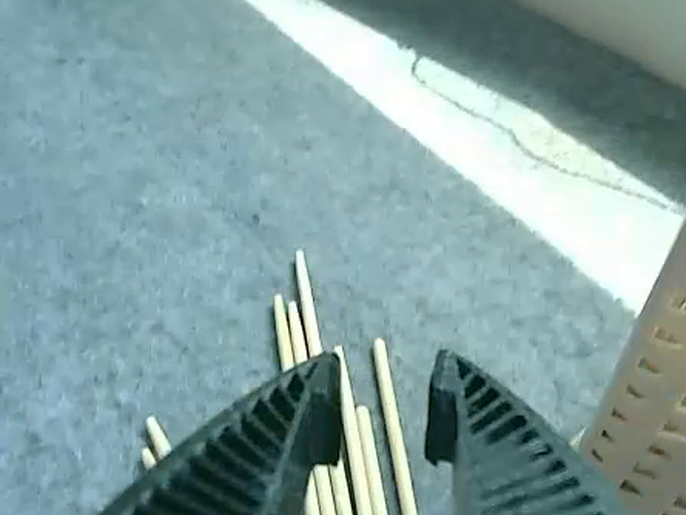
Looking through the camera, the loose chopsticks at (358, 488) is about 26.7 cm away.
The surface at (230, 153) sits 40.4 cm from the camera.
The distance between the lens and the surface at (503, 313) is 32.6 cm.
